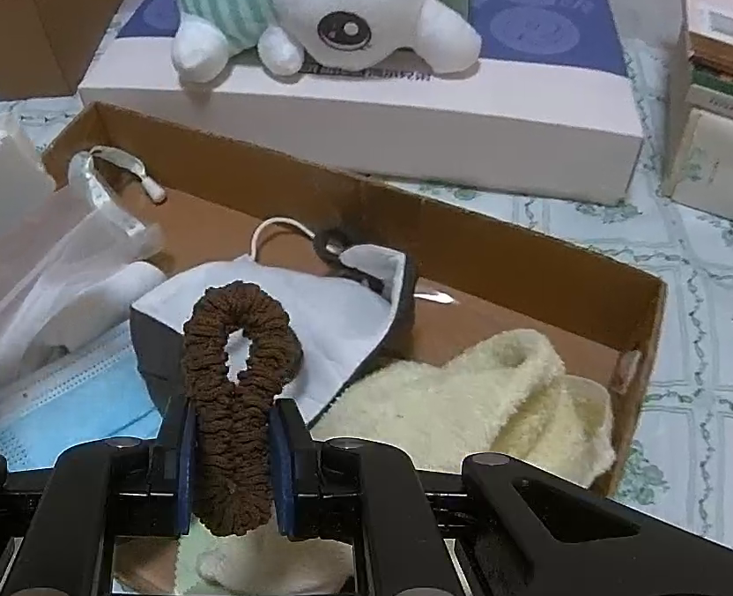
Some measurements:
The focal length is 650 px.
camera range to the blue face mask near (x=66, y=414) (centimeters) = 26.2
camera range to the small brown carton near (x=22, y=9) (centimeters) = 38.8
camera range to the spot at (x=98, y=19) (centimeters) = 48.0
camera range to the spot at (x=236, y=174) (centimeters) = 34.7
